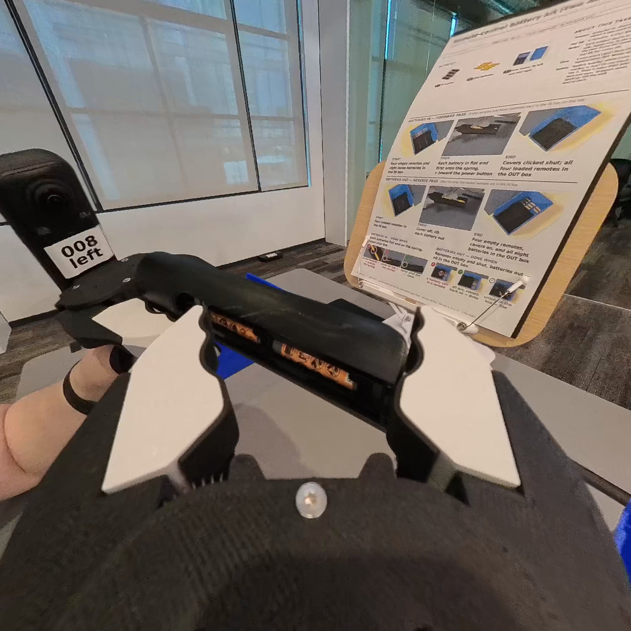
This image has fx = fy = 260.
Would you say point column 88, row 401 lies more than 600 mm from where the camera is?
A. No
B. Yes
A
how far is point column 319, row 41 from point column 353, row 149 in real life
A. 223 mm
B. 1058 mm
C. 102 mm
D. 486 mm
B
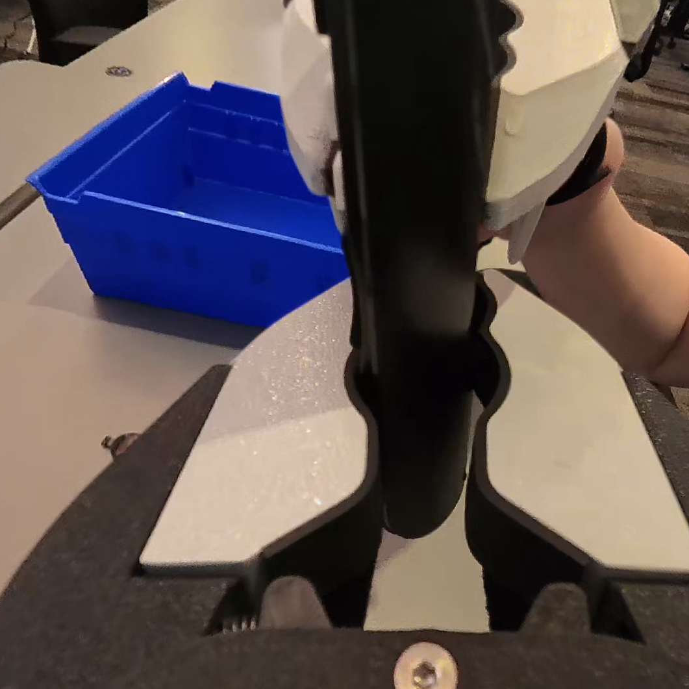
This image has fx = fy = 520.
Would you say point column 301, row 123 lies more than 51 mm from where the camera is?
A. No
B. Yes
B
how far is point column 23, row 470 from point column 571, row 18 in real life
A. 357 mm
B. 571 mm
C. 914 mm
A
